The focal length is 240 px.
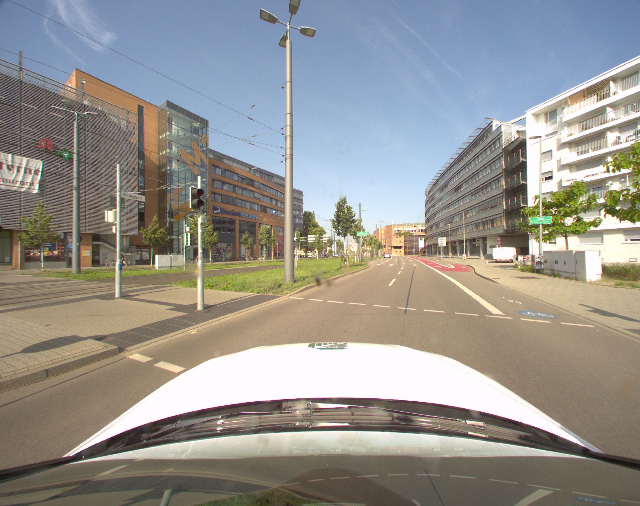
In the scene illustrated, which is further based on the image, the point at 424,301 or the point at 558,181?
the point at 558,181

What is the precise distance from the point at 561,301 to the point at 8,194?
48.0m

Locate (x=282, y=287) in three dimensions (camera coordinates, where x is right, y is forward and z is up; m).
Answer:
(-1.69, 9.72, -1.44)

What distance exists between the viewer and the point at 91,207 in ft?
109

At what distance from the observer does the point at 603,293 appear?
811 centimetres

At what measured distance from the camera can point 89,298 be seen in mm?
7747

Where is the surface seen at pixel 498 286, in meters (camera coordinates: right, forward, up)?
(7.85, 10.77, -1.55)

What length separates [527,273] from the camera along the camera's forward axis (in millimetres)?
14755

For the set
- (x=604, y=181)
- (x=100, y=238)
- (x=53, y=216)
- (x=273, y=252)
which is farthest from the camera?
(x=273, y=252)

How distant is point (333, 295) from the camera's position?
8.42 m

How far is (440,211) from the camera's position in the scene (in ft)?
238

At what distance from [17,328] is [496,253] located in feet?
132

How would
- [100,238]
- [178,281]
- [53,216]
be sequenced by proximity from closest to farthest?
[178,281] → [53,216] → [100,238]

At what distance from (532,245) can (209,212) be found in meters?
59.6

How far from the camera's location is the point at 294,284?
10913 mm

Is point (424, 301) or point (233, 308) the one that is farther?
point (424, 301)

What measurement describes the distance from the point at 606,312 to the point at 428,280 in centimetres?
741

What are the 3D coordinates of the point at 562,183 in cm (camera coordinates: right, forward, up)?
(3069, 3092, 868)

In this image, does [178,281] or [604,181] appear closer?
[178,281]

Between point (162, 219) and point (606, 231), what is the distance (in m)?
66.0

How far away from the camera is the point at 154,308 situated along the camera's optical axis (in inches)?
249

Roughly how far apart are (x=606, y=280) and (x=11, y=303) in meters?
22.3

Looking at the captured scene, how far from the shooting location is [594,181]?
2855cm
